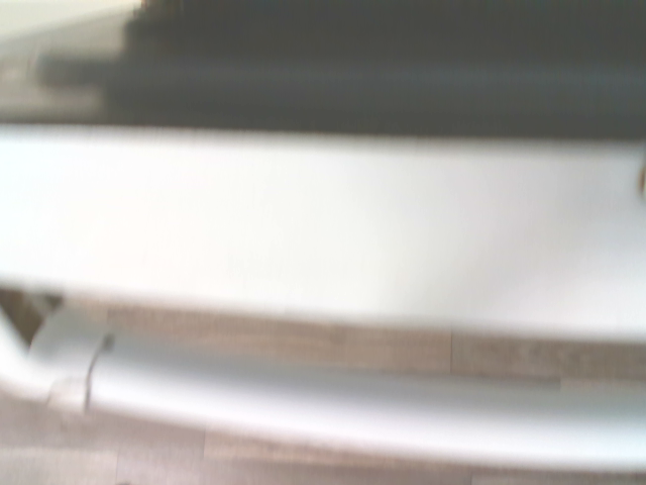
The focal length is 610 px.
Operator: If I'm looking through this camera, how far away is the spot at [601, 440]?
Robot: Estimated at 8.3 in.
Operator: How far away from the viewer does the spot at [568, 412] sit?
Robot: Roughly 8.5 in.
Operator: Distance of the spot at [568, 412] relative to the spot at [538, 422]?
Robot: They're about 0.5 in apart.
